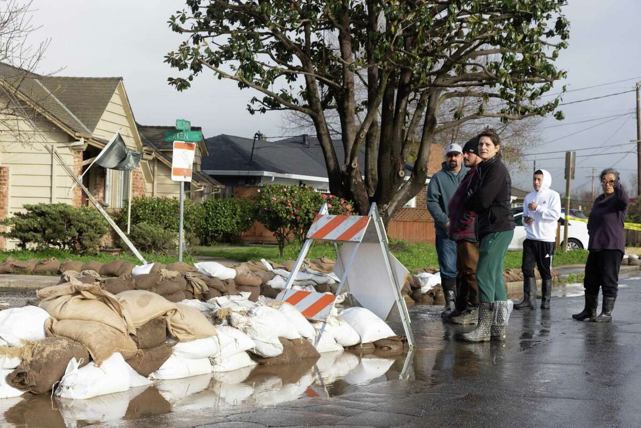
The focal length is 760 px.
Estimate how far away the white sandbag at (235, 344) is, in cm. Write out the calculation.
Opposite edges: (220, 342), (253, 342)
Actual size ~ 27.9 cm
Size in the image = 253 - 220 = 33 px
Depth = focal length * actual size / size in the image = 760 * 27.9 / 33 = 642.5 cm
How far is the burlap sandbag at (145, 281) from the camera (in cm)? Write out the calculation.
Opposite edges: (134, 283), (161, 279)
Actual size ~ 29.3 cm
Size in the image = sqrt((161 - 134)**2 + (283 - 279)**2) = 27 px
Depth = focal length * actual size / size in the image = 760 * 29.3 / 27 = 824.7 cm
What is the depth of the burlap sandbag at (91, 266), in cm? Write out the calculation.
Opposite edges: (83, 265), (101, 267)
Actual size ~ 26.0 cm
Size in the image = sqrt((101 - 83)**2 + (267 - 265)**2) = 18 px
Depth = focal length * actual size / size in the image = 760 * 26.0 / 18 = 1097.8 cm
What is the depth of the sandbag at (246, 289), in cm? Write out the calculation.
Opposite edges: (236, 288), (260, 290)
Actual size ~ 31.0 cm
Size in the image = sqrt((260 - 236)**2 + (290 - 288)**2) = 24 px
Depth = focal length * actual size / size in the image = 760 * 31.0 / 24 = 981.7 cm
